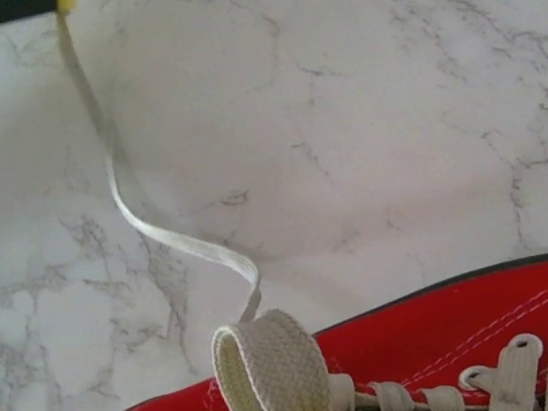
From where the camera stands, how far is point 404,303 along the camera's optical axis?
16.5cm

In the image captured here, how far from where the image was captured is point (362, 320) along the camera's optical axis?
0.550 ft

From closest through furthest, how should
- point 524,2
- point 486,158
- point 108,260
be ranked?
point 486,158 < point 524,2 < point 108,260

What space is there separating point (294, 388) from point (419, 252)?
5.12 inches

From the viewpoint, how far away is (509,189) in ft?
0.644

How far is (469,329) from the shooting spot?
0.152 metres

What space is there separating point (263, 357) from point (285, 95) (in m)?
0.190

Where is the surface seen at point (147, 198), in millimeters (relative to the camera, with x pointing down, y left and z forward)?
(-3, 61, 264)

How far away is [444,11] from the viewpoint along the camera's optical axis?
0.793ft

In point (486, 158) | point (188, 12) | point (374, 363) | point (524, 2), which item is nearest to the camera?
point (374, 363)

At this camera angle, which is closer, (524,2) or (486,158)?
(486,158)

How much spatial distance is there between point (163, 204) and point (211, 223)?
0.030 metres

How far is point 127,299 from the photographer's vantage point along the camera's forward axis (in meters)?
0.244

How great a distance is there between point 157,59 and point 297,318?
0.173 m

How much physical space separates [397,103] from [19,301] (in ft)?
0.678

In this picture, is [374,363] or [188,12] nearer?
[374,363]

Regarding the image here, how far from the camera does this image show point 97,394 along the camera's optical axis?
22.9cm

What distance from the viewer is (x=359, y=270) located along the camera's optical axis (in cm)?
20.6

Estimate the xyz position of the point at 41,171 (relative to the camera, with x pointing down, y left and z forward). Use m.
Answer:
(-0.018, 0.129, 0.302)

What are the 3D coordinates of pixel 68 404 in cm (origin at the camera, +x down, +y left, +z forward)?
(8.9, 9.1, 23.2)

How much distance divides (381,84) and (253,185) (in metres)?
0.073

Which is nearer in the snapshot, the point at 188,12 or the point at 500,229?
the point at 500,229

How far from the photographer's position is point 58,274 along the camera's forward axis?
0.266m
